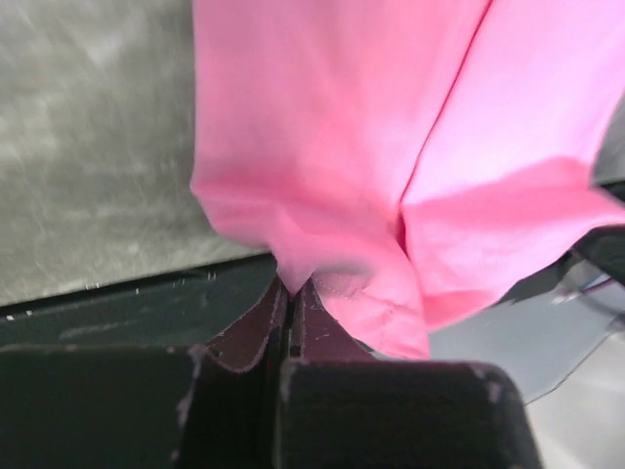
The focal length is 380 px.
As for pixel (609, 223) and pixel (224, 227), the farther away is pixel (609, 223).
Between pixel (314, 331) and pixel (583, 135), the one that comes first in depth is pixel (314, 331).
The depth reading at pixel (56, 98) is 4 in.
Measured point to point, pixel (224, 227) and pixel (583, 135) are 8 in apart.
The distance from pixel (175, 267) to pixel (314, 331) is 4 in.
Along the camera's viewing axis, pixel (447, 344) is 14 in out.
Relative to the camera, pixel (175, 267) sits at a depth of 7 in.
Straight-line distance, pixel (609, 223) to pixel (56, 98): 10 in.
